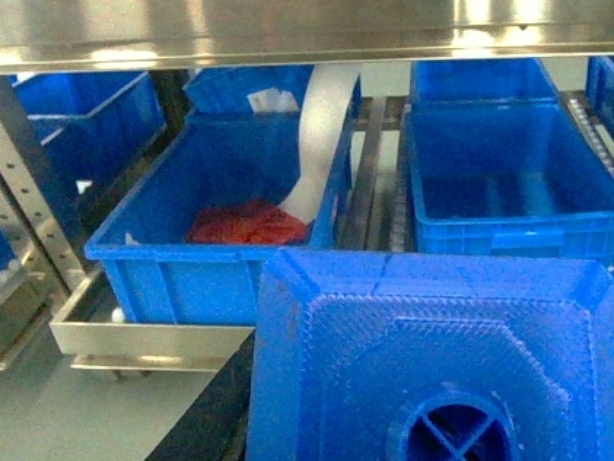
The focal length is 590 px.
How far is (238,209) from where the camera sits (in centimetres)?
126.8

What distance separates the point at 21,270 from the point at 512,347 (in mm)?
1245

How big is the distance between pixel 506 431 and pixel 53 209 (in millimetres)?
1070

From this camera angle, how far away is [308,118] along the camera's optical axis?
1.219 m

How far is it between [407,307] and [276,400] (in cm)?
1.8

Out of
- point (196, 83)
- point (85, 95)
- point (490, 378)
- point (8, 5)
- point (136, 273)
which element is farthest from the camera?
point (85, 95)

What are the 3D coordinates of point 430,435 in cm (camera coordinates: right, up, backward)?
(1.3, -2.2, -6.3)

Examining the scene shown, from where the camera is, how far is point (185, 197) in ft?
4.034

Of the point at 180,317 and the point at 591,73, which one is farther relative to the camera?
the point at 591,73

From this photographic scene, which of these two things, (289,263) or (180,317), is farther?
(180,317)

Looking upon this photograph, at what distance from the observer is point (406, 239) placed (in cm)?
114.1

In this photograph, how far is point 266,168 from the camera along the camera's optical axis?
1.319m

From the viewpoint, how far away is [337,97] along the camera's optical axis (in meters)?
1.180

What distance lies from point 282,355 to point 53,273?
1.159m

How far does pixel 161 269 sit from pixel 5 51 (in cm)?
37.0

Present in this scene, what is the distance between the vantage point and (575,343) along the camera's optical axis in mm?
63

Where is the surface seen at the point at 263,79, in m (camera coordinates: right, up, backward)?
(-0.093, 0.329, -1.275)

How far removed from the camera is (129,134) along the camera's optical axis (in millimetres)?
1570

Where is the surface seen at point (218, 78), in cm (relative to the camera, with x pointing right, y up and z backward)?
(-19.1, 33.3, -128.6)

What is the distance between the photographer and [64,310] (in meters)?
1.044

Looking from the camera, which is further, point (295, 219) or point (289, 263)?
point (295, 219)

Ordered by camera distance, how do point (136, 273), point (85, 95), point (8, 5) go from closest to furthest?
1. point (8, 5)
2. point (136, 273)
3. point (85, 95)

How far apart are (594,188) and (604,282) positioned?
1.011 m
